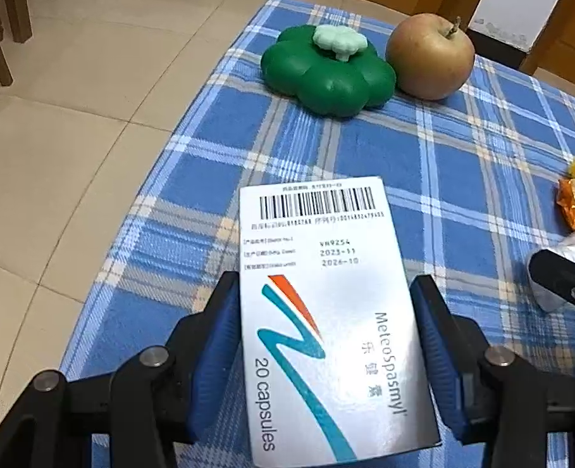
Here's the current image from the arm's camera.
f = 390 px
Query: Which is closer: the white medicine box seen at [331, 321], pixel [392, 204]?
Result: The closer one is the white medicine box seen at [331, 321].
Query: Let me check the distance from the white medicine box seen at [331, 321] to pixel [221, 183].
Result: Best guess: 11.8 cm.
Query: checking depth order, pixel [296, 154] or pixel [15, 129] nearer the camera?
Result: Pixel [296, 154] is nearer the lens.
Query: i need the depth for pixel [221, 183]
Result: Pixel [221, 183] sits about 20.1 cm away.
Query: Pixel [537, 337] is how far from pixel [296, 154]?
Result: ~17.3 cm
